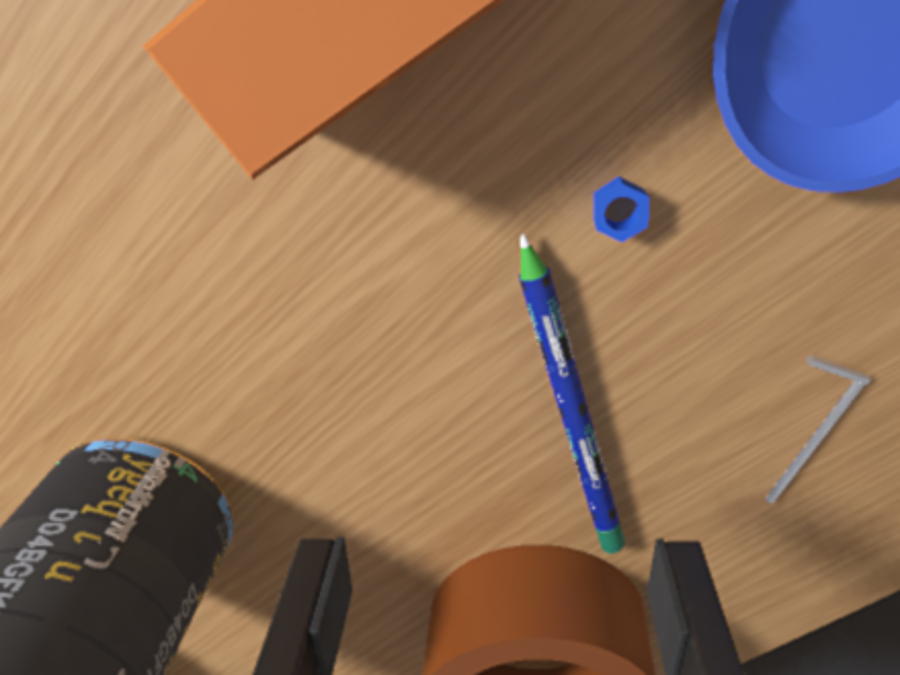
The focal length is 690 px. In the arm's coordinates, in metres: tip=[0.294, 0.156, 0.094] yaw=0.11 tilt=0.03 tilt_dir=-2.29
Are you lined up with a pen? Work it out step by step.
Pen: at (568, 394)
Spot straight below the gripper: (509, 342)
Error right in the image: about 0.021 m
Error up in the image: about -0.015 m
Image right, in the arm's axes = (cos(yaw), sin(yaw)) = (cos(0.11), sin(0.11)) = (0.994, 0.110)
Image up, in the arm's axes = (-sin(yaw), cos(yaw)) = (-0.110, 0.994)
Move = error right * image right + error up * image up = 0.021 * (0.994, 0.110) + (-0.015) * (-0.110, 0.994) = (0.023, -0.013) m
Goal = tip + move = (0.294, 0.156) + (0.023, -0.013) = (0.317, 0.143) m
Distance to move = sqrt(0.023^2 + (-0.013)^2) = 0.026 m
Lined up (within 0.02 m)? 0.026 >= 0.02, so no
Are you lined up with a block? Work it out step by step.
Block: at (347, 9)
Spot straight below the gripper: (509, 342)
Error right in the image: about -0.033 m
Error up in the image: about 0.108 m
Image right, in the arm's axes = (cos(yaw), sin(yaw)) = (cos(0.11), sin(0.11)) = (0.994, 0.110)
Image up, in the arm's axes = (-sin(yaw), cos(yaw)) = (-0.110, 0.994)
Move = error right * image right + error up * image up = -0.033 * (0.994, 0.110) + 0.108 * (-0.110, 0.994) = (-0.045, 0.104) m
Goal = tip + move = (0.294, 0.156) + (-0.045, 0.104) = (0.249, 0.260) m
Distance to move = sqrt((-0.045)^2 + 0.104^2) = 0.113 m
Lined up (within 0.02 m)? 0.113 >= 0.02, so no
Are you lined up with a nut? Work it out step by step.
Nut: at (628, 224)
Spot straight below the gripper: (509, 342)
Error right in the image: about 0.037 m
Error up in the image: about 0.045 m
Image right, in the arm's axes = (cos(yaw), sin(yaw)) = (cos(0.11), sin(0.11)) = (0.994, 0.110)
Image up, in the arm's axes = (-sin(yaw), cos(yaw)) = (-0.110, 0.994)
Move = error right * image right + error up * image up = 0.037 * (0.994, 0.110) + 0.045 * (-0.110, 0.994) = (0.032, 0.049) m
Goal = tip + move = (0.294, 0.156) + (0.032, 0.049) = (0.326, 0.205) m
Distance to move = sqrt(0.032^2 + 0.049^2) = 0.059 m
Lined up (within 0.02 m)? 0.059 >= 0.02, so no
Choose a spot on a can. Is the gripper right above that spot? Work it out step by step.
Can: at (50, 639)
Spot straight below the gripper: (509, 342)
Error right in the image: about -0.130 m
Error up in the image: about -0.051 m
Image right, in the arm's axes = (cos(yaw), sin(yaw)) = (cos(0.11), sin(0.11)) = (0.994, 0.110)
Image up, in the arm's axes = (-sin(yaw), cos(yaw)) = (-0.110, 0.994)
Move = error right * image right + error up * image up = -0.130 * (0.994, 0.110) + (-0.051) * (-0.110, 0.994) = (-0.124, -0.065) m
Goal = tip + move = (0.294, 0.156) + (-0.124, -0.065) = (0.170, 0.091) m
Distance to move = sqrt((-0.124)^2 + (-0.065)^2) = 0.140 m
Lined up (within 0.02 m)? 0.140 >= 0.02, so no
